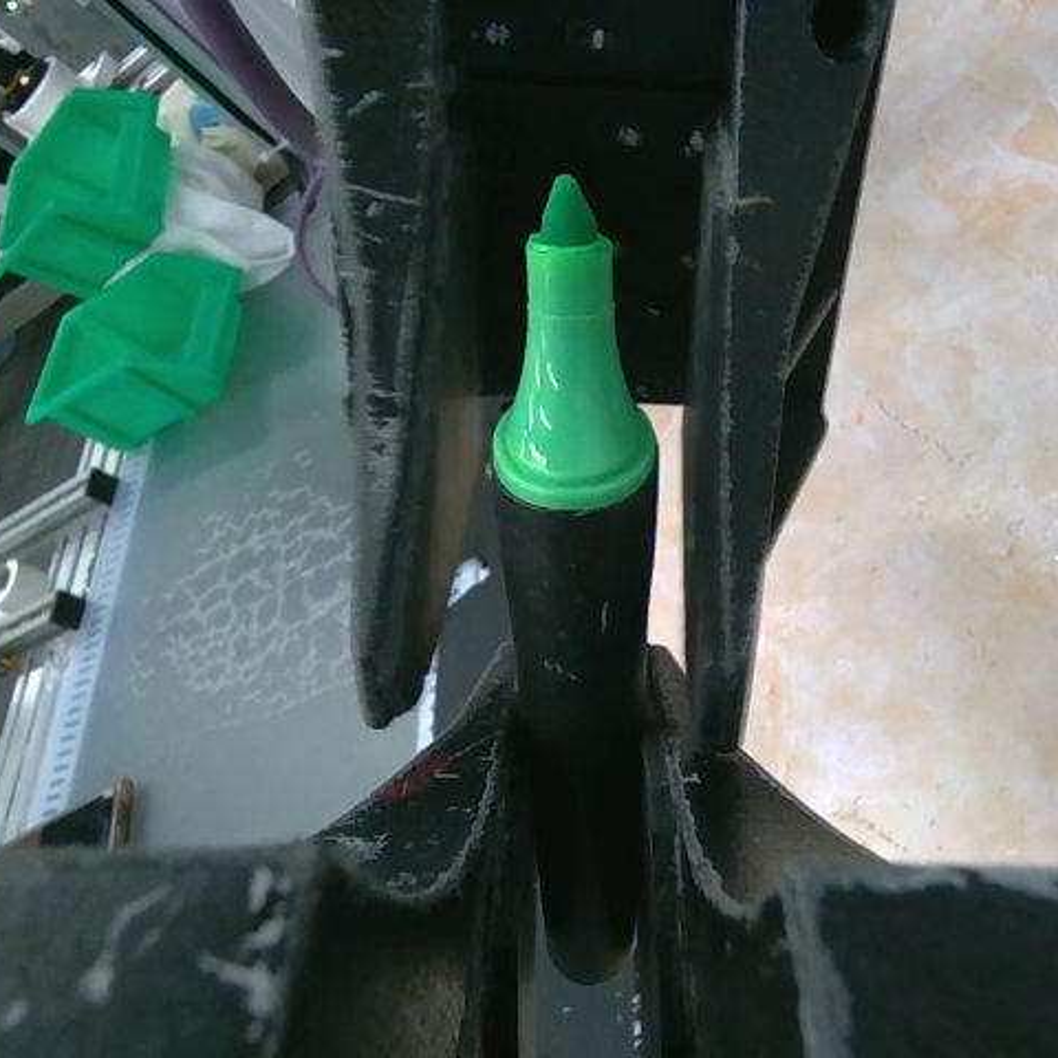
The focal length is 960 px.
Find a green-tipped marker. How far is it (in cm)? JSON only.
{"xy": [571, 441], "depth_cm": 8.7}
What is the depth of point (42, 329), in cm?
346.1
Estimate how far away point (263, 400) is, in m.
0.753
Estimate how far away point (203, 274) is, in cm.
80.1
